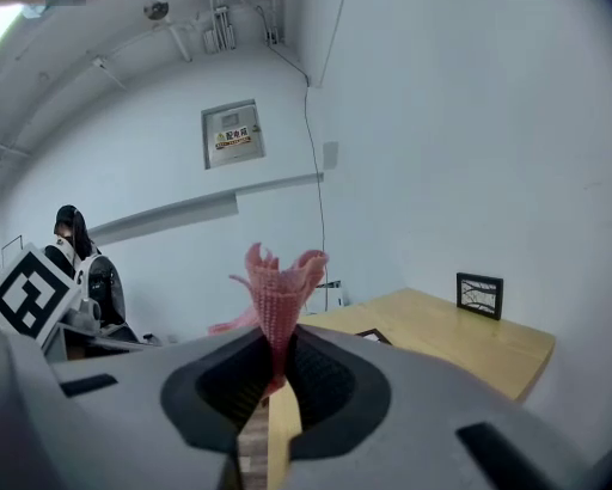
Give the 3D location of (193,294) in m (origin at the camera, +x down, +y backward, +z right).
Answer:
(0.420, -1.270, -0.907)

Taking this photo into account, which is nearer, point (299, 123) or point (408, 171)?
point (408, 171)

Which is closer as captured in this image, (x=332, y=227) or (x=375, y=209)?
(x=375, y=209)

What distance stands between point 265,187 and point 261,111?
2.115 feet

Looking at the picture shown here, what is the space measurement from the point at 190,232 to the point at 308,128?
126.1cm

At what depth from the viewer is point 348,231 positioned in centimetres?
129.0

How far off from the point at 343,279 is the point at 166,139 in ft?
6.04

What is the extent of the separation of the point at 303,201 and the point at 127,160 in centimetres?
161.4

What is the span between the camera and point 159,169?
3.547 ft

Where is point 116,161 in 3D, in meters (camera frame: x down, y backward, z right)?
(-0.753, -1.000, -1.700)

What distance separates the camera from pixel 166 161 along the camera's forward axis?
1.09 metres

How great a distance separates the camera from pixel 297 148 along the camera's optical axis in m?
1.23

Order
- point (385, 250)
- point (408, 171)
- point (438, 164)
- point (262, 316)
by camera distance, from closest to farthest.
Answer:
point (262, 316)
point (438, 164)
point (408, 171)
point (385, 250)

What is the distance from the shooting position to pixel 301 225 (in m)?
1.30

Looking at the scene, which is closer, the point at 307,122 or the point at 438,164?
the point at 438,164

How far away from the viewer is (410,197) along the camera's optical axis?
0.66m

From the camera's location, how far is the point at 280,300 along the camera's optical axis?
8.4cm

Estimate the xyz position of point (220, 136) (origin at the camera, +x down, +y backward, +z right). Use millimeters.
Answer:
(-869, -1188, -662)

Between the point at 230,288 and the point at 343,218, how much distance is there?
1.02m

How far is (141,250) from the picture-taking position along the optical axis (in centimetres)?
118.9

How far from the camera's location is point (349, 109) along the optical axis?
0.86 m

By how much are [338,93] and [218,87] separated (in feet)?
3.61

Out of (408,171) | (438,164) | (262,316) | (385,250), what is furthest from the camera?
(385,250)
